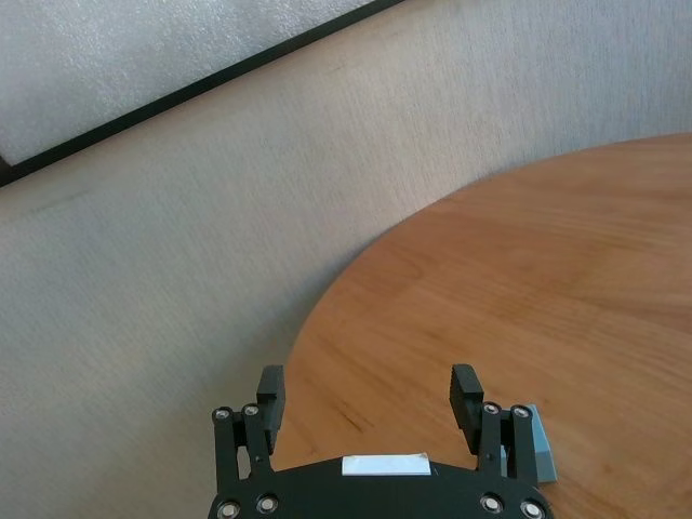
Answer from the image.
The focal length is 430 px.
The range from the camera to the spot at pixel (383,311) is 42.0 cm.
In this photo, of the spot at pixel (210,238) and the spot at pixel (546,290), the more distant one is the spot at pixel (210,238).
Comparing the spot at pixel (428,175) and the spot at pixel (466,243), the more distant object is the spot at pixel (428,175).
